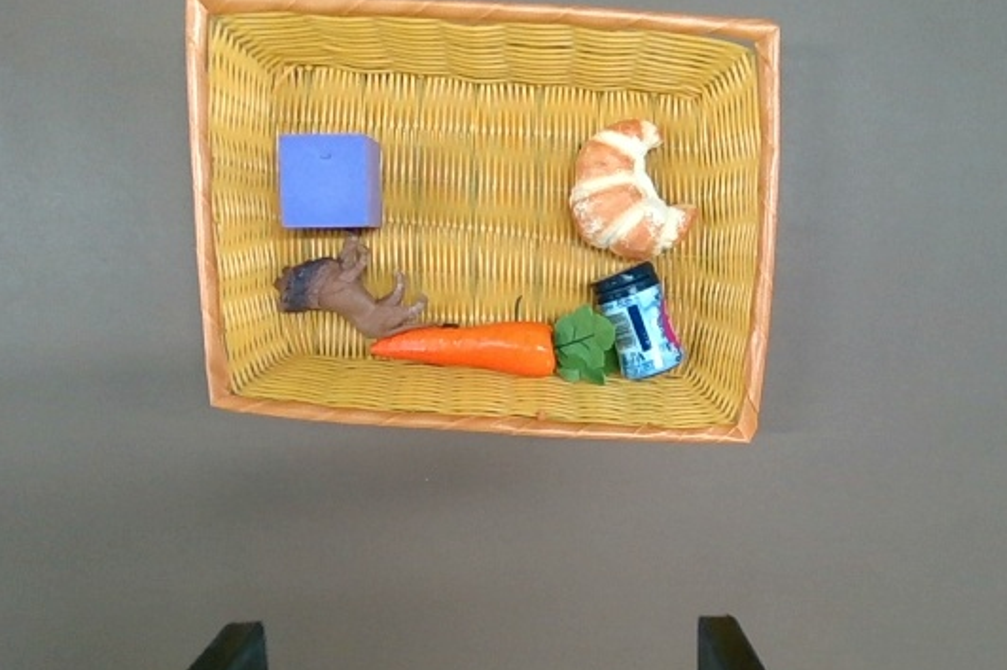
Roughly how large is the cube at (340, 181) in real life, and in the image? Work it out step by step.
Physical size ≈ 6.7 cm
Edges: (279, 181), (379, 181)
Apparent size = 379 − 279 = 100 px
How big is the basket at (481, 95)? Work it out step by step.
Physical size ≈ 39.3 cm
Edges: (196, 205), (772, 230)
Apparent size = √((772 − 196)² + (230 − 205)²) = 577 px
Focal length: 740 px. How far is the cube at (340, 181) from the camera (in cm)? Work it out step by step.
Distance from the camera = focal length × physical size ÷ apparent size = 740 × 6.7 ÷ 100 = 49.6 cm
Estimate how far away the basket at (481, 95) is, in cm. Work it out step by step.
Distance from the camera = focal length × physical size ÷ apparent size = 740 × 39.3 ÷ 577 = 50.4 cm
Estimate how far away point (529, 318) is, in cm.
57.2
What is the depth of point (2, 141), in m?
0.56
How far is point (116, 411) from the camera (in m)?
0.59
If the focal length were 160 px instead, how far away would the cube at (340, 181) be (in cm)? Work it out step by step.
Distance from the camera = focal length × physical size ÷ apparent size = 160 × 6.7 ÷ 100 = 10.7 cm
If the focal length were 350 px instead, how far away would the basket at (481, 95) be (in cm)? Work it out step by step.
Distance from the camera = focal length × physical size ÷ apparent size = 350 × 39.3 ÷ 577 = 23.8 cm
